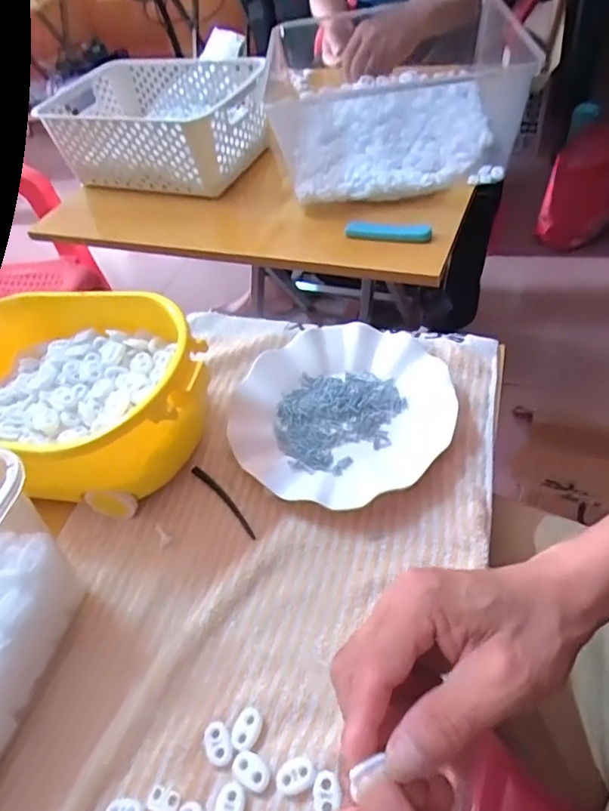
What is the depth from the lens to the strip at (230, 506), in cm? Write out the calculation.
Edge pixels: (193, 467), (256, 537)
True span across the line of sight ≈ 7.4 cm
Span in pixels = √((256 - 193)² + (537 - 467)²) = 94 px
Focal length ≈ 550 px
Distance from the camera = focal length × true span / span in pixels = 550 × 7.4 / 94 = 43.3 cm
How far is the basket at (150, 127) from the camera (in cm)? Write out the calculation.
Edge pixels: (33, 115), (266, 116)
True span across the line of sight ≈ 34.5 cm
Span in pixels = √((266 - 33)² + (116 - 115)²) = 233 px
Distance from the camera = focal length × true span / span in pixels = 550 × 34.5 / 233 = 81.4 cm
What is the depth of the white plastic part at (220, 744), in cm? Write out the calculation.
Edge pixels: (213, 721), (222, 767)
True span across the line of sight ≈ 2.8 cm
Span in pixels = √((222 - 213)² + (767 - 721)²) = 47 px
Distance from the camera = focal length × true span / span in pixels = 550 × 2.8 / 47 = 32.8 cm
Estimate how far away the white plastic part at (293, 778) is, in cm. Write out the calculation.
Edge pixels: (295, 757), (295, 796)
True span across the line of sight ≈ 2.2 cm
Span in pixels = 796 - 757 = 39 px
Distance from the camera = focal length × true span / span in pixels = 550 × 2.2 / 39 = 31.0 cm
